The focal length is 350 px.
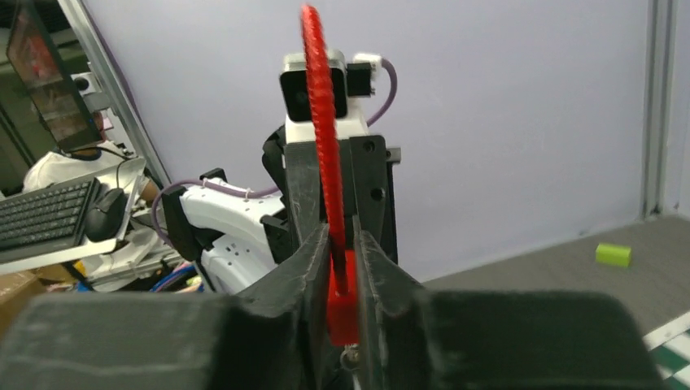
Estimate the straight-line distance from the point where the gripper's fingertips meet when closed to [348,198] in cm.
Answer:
7.5

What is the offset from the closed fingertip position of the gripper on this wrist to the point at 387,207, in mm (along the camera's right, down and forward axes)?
(28, -10, 66)

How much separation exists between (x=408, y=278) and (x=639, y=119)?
0.913 metres

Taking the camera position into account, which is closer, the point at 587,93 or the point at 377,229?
the point at 377,229

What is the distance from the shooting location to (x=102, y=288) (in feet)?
4.266

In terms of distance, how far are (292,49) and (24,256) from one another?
0.622m

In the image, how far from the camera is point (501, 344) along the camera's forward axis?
1.24 inches

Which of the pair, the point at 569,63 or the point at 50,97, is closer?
the point at 50,97

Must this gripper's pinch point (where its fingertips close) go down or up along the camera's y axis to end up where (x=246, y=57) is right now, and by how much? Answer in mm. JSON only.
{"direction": "up", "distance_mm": 276}

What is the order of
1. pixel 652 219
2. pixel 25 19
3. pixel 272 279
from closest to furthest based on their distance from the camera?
pixel 272 279 → pixel 25 19 → pixel 652 219

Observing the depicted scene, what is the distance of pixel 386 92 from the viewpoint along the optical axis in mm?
693

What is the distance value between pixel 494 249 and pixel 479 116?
1.074 feet

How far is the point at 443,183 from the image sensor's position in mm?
774

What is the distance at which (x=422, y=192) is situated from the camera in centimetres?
77.8

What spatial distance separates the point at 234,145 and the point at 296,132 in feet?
1.665

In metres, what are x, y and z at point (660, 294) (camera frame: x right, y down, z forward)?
(0.516, 0.162, 0.573)

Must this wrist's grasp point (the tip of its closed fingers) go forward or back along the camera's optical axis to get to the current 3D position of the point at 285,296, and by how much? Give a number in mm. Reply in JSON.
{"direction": "back", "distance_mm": 73}

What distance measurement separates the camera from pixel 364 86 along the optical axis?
0.768 ft

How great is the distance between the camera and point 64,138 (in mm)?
659

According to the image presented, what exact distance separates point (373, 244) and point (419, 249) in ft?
2.417

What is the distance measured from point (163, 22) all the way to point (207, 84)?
0.124m

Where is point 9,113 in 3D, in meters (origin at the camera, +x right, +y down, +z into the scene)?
(-3.965, -0.974, 4.098)

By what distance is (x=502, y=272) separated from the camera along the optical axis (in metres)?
0.726

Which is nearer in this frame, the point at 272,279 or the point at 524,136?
the point at 272,279

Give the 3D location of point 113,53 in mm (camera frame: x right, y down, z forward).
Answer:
(-427, -262, 637)

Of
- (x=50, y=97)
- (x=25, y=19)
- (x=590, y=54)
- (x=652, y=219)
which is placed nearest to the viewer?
(x=25, y=19)

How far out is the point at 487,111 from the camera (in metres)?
0.722
